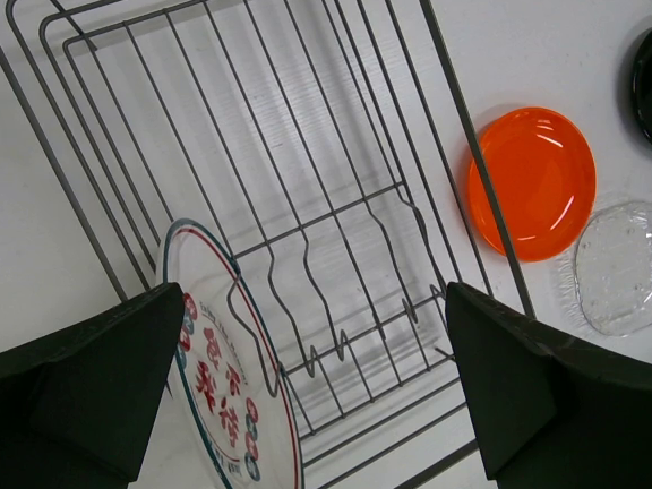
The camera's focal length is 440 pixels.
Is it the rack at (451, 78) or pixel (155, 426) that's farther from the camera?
pixel (155, 426)
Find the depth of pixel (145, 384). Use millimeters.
119 mm
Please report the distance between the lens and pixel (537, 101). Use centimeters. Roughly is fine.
44 cm
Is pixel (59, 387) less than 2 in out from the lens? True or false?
false
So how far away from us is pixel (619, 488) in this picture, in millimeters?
64 mm
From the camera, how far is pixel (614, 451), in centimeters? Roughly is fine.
6 cm
